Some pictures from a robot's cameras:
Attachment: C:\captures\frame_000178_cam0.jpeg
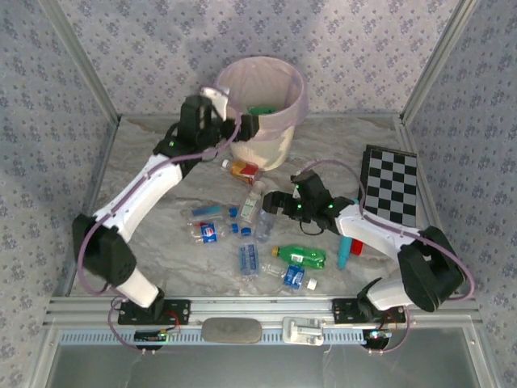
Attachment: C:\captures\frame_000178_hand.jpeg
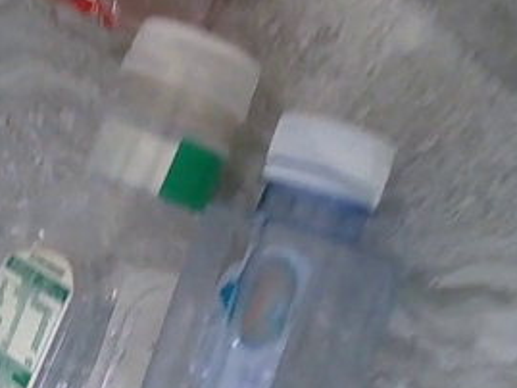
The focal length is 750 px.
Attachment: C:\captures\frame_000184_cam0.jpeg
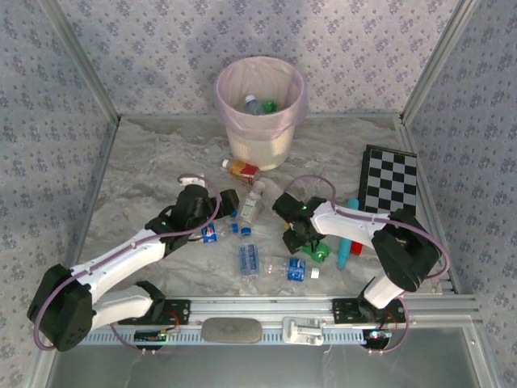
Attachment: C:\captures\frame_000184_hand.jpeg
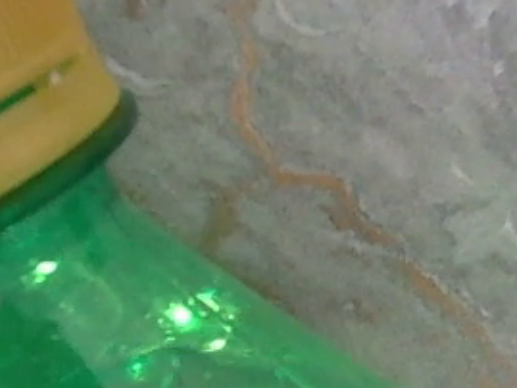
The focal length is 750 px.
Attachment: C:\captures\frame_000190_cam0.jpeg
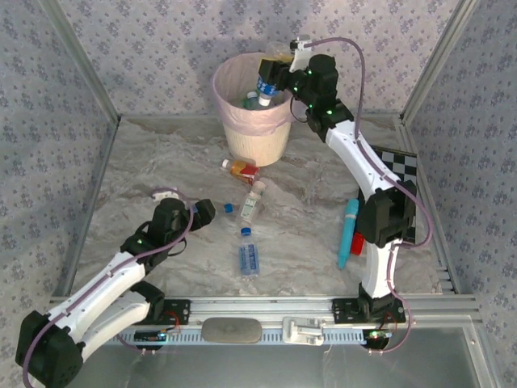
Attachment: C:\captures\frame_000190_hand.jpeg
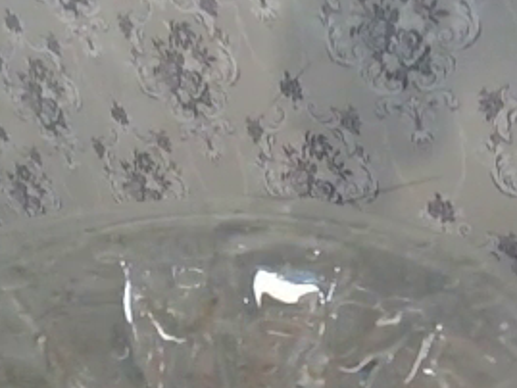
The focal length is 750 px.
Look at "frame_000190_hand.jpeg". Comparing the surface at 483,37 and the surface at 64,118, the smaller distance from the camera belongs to the surface at 483,37.
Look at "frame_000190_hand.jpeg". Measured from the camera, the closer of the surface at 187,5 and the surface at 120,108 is the surface at 187,5.
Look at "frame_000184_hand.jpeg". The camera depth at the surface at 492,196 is 10.3 centimetres.
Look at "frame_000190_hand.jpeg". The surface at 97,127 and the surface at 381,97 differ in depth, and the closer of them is the surface at 381,97.
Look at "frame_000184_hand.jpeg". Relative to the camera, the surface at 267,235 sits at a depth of 9.7 centimetres.
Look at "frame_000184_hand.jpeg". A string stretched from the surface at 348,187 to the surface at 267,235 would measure 1.2 centimetres.
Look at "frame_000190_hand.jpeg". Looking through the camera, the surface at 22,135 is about 48.1 centimetres away.
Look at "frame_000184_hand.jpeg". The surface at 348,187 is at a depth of 9.8 centimetres.
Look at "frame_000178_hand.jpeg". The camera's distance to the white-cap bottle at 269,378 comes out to 17.9 centimetres.
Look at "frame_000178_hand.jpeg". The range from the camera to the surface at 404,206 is 21.9 centimetres.
